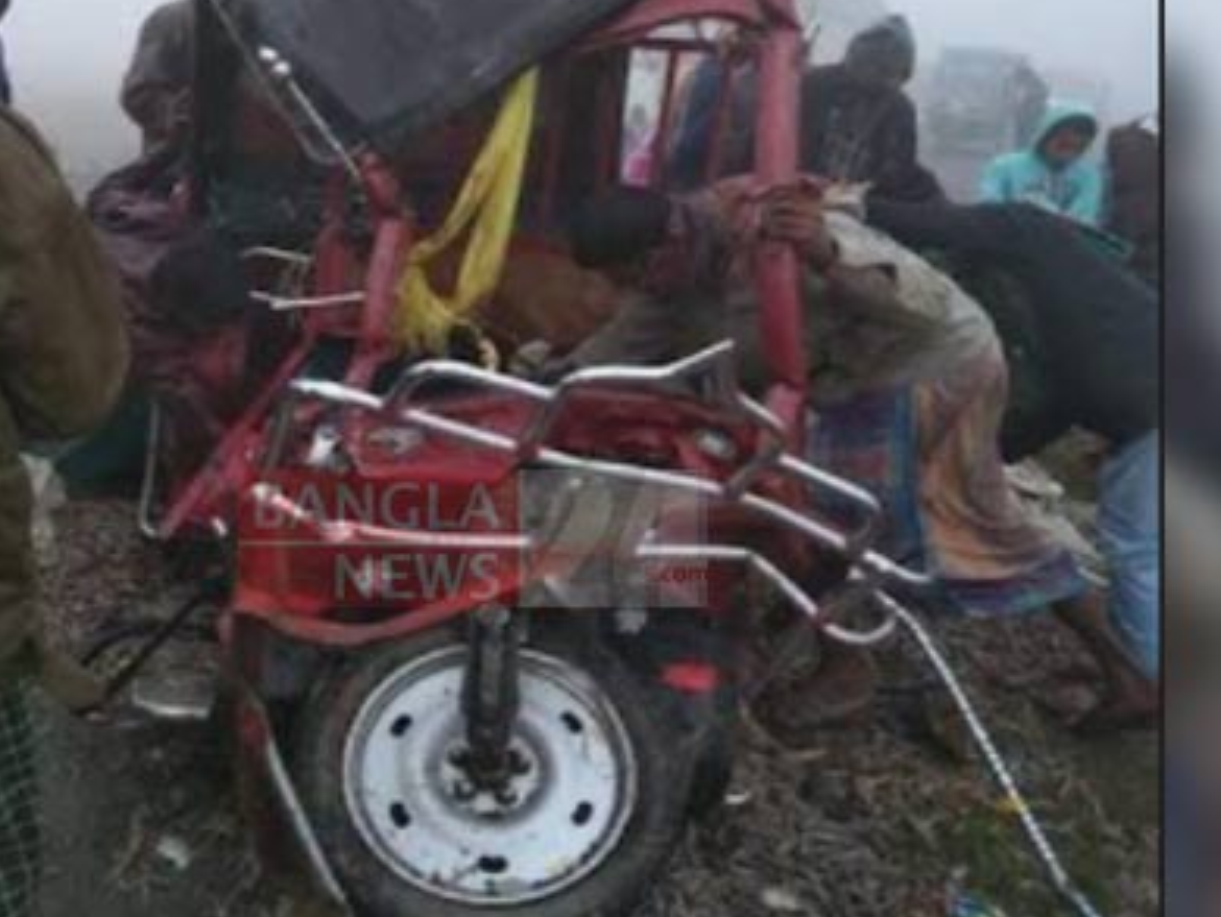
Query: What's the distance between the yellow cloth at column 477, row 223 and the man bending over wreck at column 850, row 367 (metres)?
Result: 0.65
